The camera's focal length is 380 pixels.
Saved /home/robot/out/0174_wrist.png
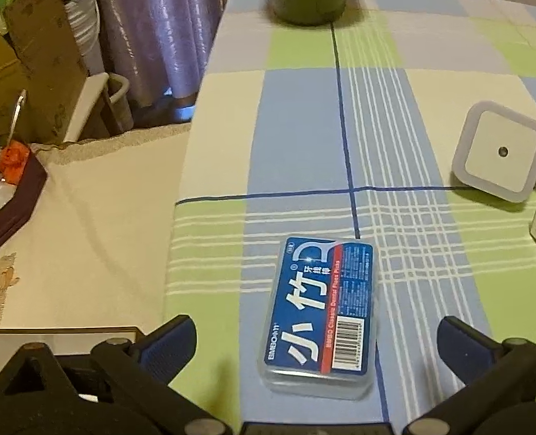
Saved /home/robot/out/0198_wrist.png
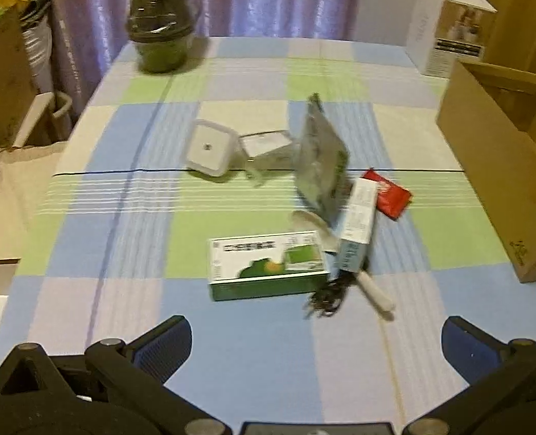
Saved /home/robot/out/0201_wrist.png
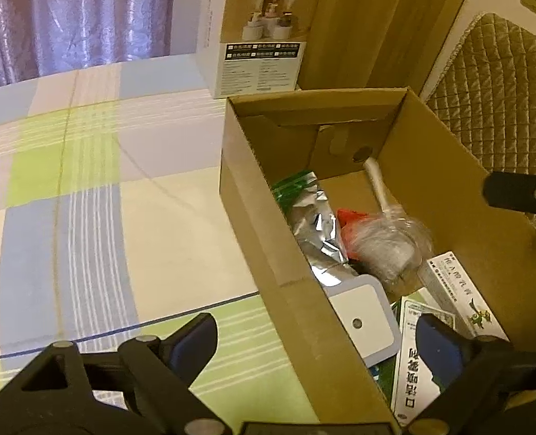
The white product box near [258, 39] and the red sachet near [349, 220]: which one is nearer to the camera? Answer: the red sachet
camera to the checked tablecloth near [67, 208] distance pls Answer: 38.5 centimeters
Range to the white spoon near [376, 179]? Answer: 45.4 centimeters
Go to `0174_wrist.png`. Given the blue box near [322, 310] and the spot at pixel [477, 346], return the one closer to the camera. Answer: the spot at pixel [477, 346]
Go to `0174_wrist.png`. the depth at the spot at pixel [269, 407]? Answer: 18.4 centimeters
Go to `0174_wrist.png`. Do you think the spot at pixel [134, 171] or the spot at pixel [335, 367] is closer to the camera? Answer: the spot at pixel [335, 367]
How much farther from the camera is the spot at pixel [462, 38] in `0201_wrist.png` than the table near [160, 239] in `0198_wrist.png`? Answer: 27.8 centimeters
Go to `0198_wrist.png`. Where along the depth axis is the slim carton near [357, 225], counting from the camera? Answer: 37.0 centimeters
